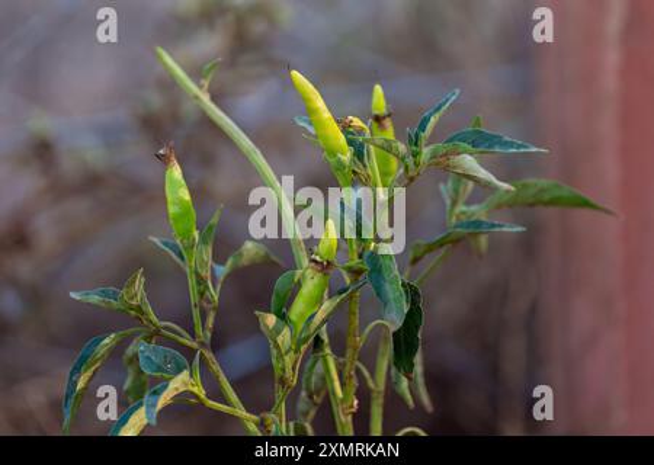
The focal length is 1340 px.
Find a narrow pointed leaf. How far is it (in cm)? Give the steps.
Location: (541, 196)
Edges: (489, 196), (612, 212)
Size in pixels = sqrt((612 - 489)**2 + (212 - 196)**2) = 124 px
Actual size ~ 4.7 cm
Depth = focal length * actual size / size in pixels = 1340 * 4.7 / 124 = 50.8 cm
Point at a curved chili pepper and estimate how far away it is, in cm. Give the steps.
Location: (324, 128)
Edges: (294, 70), (350, 183)
Size in pixels = sqrt((350 - 294)**2 + (183 - 70)**2) = 126 px
Actual size ~ 4.2 cm
Depth = focal length * actual size / size in pixels = 1340 * 4.2 / 126 = 44.7 cm
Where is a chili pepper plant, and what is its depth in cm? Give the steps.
Location: (311, 276)
Edges: (63, 425), (534, 146)
Size in pixels = sqrt((534 - 63)**2 + (425 - 146)**2) = 547 px
Actual size ~ 18.5 cm
Depth = focal length * actual size / size in pixels = 1340 * 18.5 / 547 = 45.3 cm
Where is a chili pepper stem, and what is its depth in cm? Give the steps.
Location: (333, 385)
Edges: (323, 327), (342, 435)
Size in pixels = sqrt((342 - 323)**2 + (435 - 327)**2) = 110 px
Actual size ~ 3.9 cm
Depth = focal length * actual size / size in pixels = 1340 * 3.9 / 110 = 47.5 cm
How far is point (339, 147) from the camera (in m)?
0.447
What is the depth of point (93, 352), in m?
0.455
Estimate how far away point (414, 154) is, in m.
0.447
